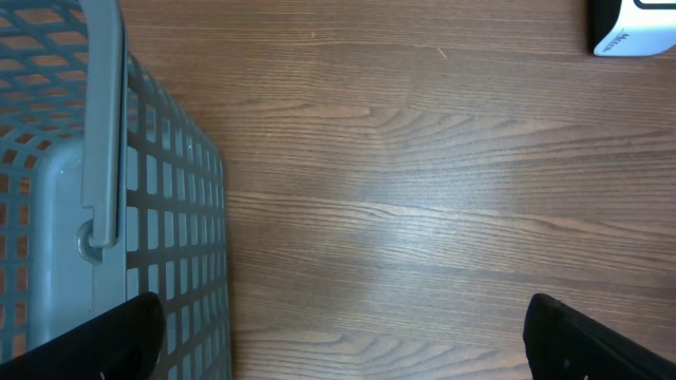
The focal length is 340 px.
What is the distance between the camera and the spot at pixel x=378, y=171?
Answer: 43 centimetres
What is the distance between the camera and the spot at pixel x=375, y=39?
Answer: 46 centimetres
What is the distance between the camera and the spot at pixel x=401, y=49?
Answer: 45 centimetres
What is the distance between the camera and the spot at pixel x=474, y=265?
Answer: 41 centimetres
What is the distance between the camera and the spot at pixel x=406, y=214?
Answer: 43 centimetres
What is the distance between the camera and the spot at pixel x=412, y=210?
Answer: 43 centimetres
